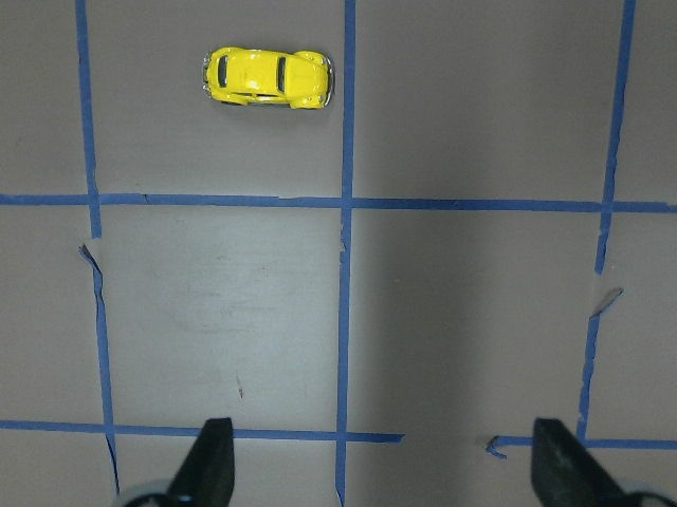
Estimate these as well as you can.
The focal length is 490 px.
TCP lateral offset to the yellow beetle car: 0.098 meters left
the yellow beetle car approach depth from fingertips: 0.274 meters
